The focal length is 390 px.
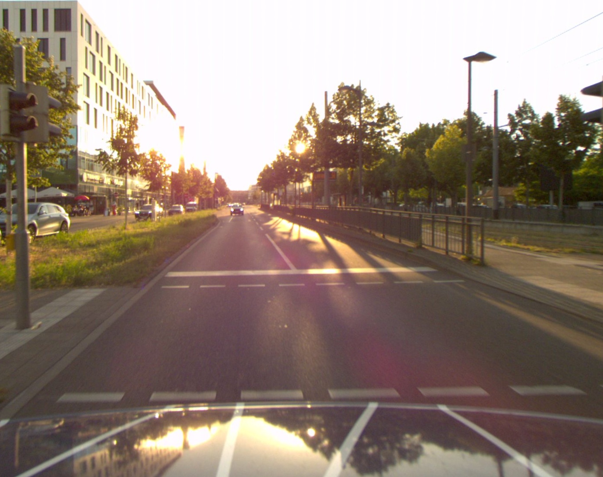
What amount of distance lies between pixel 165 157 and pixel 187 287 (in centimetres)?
2295

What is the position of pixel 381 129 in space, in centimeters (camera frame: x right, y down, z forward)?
(378, -543, 1993)

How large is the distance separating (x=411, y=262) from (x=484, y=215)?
22.8m

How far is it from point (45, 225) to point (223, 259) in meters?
8.85

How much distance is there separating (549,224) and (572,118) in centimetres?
544

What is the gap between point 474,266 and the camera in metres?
9.40

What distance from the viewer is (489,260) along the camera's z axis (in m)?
10.4

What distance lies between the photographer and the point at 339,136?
68.4 feet

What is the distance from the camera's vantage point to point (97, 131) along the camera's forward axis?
4729cm

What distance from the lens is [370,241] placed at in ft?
47.3

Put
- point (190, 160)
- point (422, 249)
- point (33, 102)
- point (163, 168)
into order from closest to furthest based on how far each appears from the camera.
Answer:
point (33, 102) < point (422, 249) < point (163, 168) < point (190, 160)

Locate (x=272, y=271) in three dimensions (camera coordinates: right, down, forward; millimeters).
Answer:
(-779, 766, 9418)

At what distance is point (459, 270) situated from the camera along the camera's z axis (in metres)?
9.12

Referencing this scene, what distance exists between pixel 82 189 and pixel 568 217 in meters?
45.1

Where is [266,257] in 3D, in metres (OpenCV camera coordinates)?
(-1.13, 0.54, 11.62)

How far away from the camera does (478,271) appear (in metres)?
8.90

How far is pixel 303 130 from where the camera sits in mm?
29608

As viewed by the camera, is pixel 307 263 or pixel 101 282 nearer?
pixel 101 282

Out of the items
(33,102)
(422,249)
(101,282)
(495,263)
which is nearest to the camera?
(33,102)

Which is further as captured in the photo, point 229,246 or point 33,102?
point 229,246

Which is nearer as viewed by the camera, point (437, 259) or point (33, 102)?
point (33, 102)

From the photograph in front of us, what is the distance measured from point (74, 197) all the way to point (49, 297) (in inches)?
1833

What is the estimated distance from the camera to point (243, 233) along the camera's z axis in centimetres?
2033
